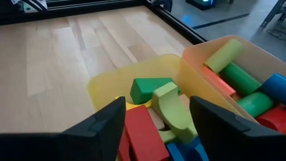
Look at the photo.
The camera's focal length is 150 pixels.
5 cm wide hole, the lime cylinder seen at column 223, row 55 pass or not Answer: Yes.
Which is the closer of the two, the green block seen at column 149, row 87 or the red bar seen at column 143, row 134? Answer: The red bar.
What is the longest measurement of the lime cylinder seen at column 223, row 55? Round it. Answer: 6 cm.
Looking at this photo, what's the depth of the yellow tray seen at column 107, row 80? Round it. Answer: 17 cm.
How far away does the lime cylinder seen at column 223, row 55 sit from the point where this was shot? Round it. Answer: 23 cm.
